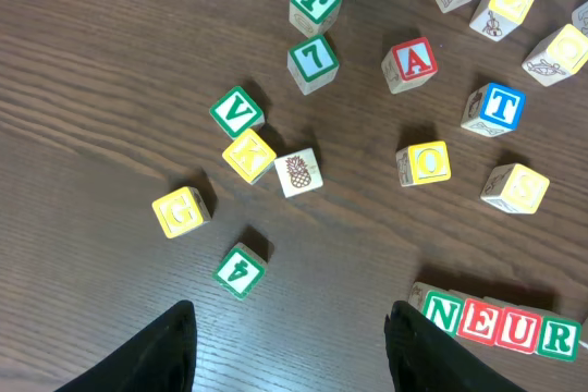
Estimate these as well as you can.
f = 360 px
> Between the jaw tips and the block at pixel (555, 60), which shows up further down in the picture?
In the picture, the jaw tips appear further down.
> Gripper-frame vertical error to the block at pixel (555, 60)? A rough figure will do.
You'd move 5 centimeters up.
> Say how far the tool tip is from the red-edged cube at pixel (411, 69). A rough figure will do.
24 centimeters.
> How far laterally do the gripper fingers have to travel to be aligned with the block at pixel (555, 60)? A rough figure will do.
21 centimeters right, approximately.
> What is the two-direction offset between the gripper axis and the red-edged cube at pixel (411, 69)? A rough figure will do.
It's 9 centimeters right and 4 centimeters up.
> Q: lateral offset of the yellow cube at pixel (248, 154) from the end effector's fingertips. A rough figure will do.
Approximately 3 centimeters left.
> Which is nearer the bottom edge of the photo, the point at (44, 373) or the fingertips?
The point at (44, 373) is closer to the bottom edge than the fingertips.
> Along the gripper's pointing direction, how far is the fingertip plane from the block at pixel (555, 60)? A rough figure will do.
Looks like 22 centimeters.
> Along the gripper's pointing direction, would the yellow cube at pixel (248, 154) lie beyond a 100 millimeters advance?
Yes.
